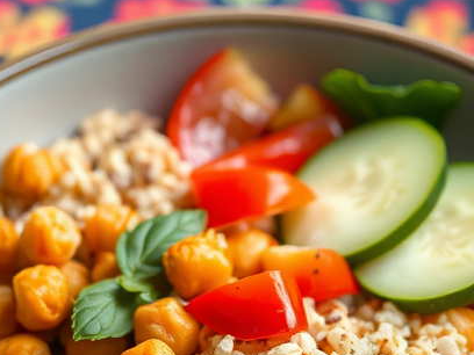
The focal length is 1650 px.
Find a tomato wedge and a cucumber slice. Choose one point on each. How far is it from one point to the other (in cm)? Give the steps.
Tomato wedge: pixel (285, 146), depth ≈ 35.1 cm
Cucumber slice: pixel (370, 188), depth ≈ 33.7 cm
Offset across the image ≈ 1.9 cm
Depth offset = 35.1 − 33.7 = 1.4 cm
Total distance = √(offset across the image² + depth offset²) = √(1.9² + 1.4²) = 2.4 cm
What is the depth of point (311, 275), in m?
0.318
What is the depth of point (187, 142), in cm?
35.8
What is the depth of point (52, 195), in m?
0.344
